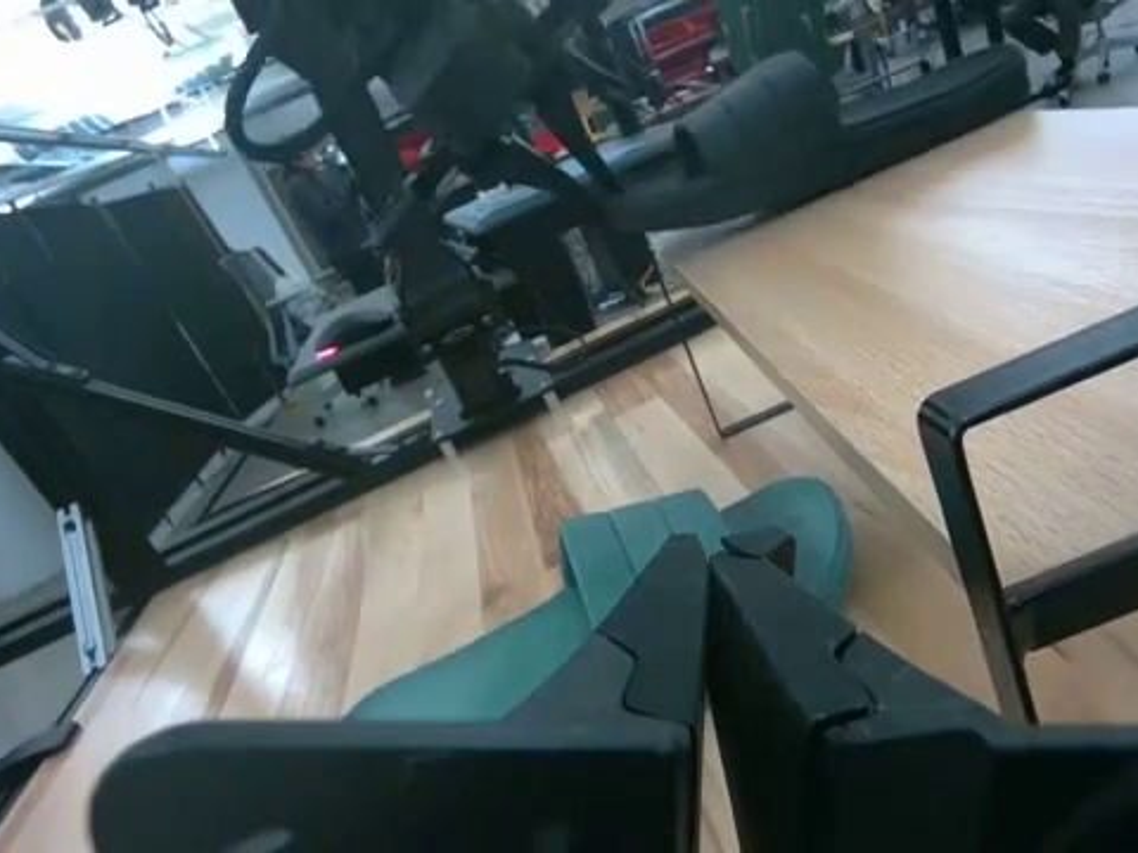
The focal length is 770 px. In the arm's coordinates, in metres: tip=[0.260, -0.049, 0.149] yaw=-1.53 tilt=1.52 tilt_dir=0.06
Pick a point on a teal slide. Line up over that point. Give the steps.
Teal slide: at (470, 685)
Going straight down, the gripper lands at: (758, 704)
Error right in the picture ≈ -0.146 m
Error up in the picture ≈ 0.189 m
Picture right, in the arm's axes = (cos(yaw), sin(yaw)) = (cos(-1.53), sin(-1.53)) = (0.041, -0.999)
Picture up, in the arm's axes = (-sin(yaw), cos(yaw)) = (0.999, 0.041)
Move = error right × picture right + error up × picture up = -0.146 × (0.041, -0.999) + 0.189 × (0.999, 0.041) = (0.183, 0.154) m
New position = tip + move = (0.260, -0.049) + (0.183, 0.154) = (0.443, 0.105) m
Length of the move = √(0.183² + 0.154²) = 0.239 m
Lined up to begin with (within 0.02 m)? 0.239 ≥ 0.02, so no
